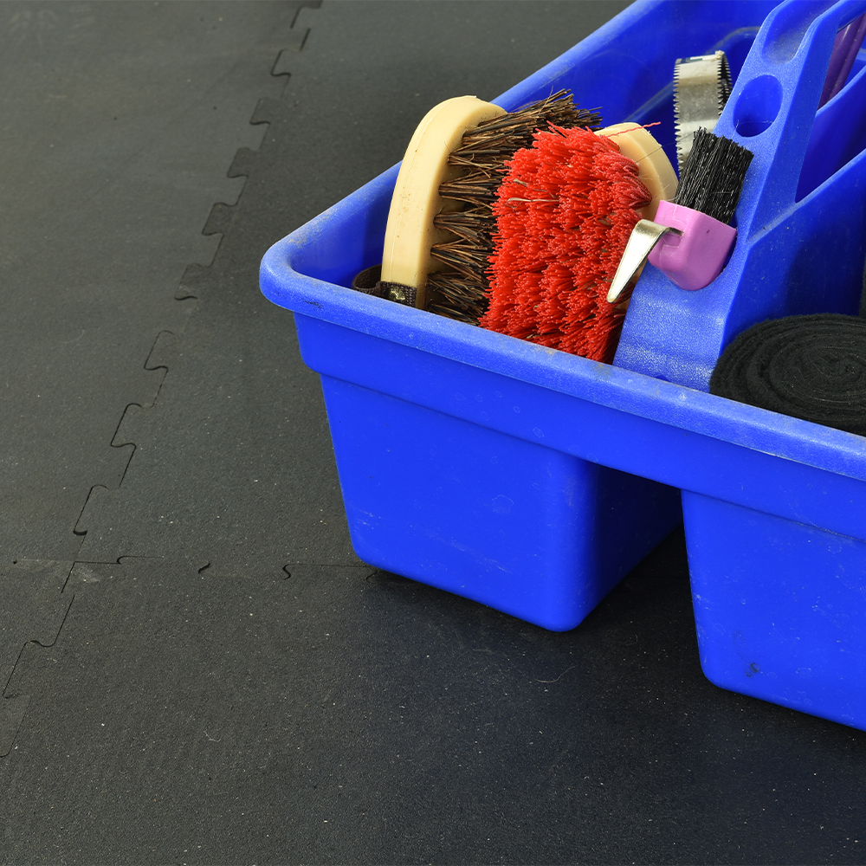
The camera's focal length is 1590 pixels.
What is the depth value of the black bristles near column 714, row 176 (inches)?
34.9 in.

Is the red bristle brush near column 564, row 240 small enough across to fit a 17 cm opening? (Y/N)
Y.

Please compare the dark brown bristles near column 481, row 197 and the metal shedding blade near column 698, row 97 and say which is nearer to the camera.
The dark brown bristles.

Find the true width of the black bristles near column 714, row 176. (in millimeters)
35 mm.

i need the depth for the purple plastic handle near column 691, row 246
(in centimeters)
87.3 cm.

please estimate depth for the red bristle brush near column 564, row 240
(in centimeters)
93.4 cm.

